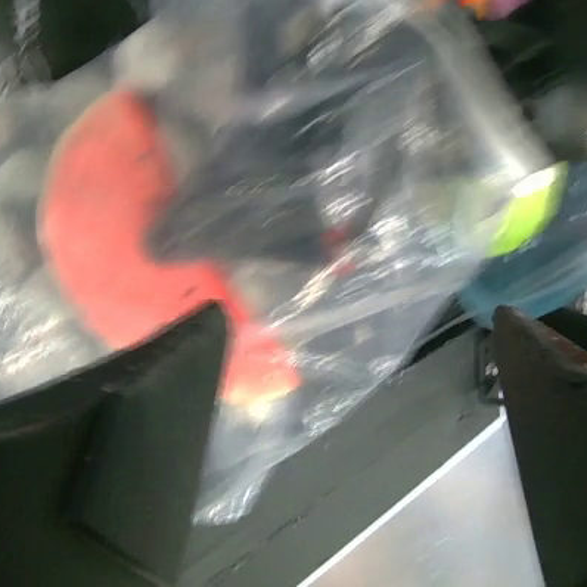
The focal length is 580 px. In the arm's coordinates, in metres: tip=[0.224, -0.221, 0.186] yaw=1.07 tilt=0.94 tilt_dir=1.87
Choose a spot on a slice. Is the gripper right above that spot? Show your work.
Slice: pixel (109, 226)
Going straight down, the gripper lands at: (161, 232)
Gap right in the picture ≈ -0.013 m
Gap up in the picture ≈ 0.001 m
Picture right, in the arm's axes = (cos(yaw), sin(yaw)) = (cos(1.07), sin(1.07)) = (0.480, 0.877)
Picture up, in the arm's axes = (-sin(yaw), cos(yaw)) = (-0.877, 0.480)
Move = gap right * picture right + gap up * picture up = -0.013 * (0.480, 0.877) + 0.001 * (-0.877, 0.480) = (-0.007, -0.011) m
New position = tip + move = (0.224, -0.221) + (-0.007, -0.011) = (0.217, -0.232) m
Distance to move = sqrt((-0.007)^2 + (-0.011)^2) = 0.013 m
Lined up (within 0.02 m)? 0.013 < 0.02, so yes
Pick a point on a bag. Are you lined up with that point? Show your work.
Bag: pixel (339, 145)
Going straight down, the gripper lands at: (161, 232)
Gap right in the picture ≈ 0.035 m
Gap up in the picture ≈ 0.038 m
Picture right, in the arm's axes = (cos(yaw), sin(yaw)) = (cos(1.07), sin(1.07)) = (0.480, 0.877)
Picture up, in the arm's axes = (-sin(yaw), cos(yaw)) = (-0.877, 0.480)
Move = gap right * picture right + gap up * picture up = 0.035 * (0.480, 0.877) + 0.038 * (-0.877, 0.480) = (-0.017, 0.049) m
New position = tip + move = (0.224, -0.221) + (-0.017, 0.049) = (0.207, -0.172) m
Distance to move = sqrt((-0.017)^2 + 0.049^2) = 0.052 m
Lined up (within 0.02 m)? 0.052 >= 0.02, so no
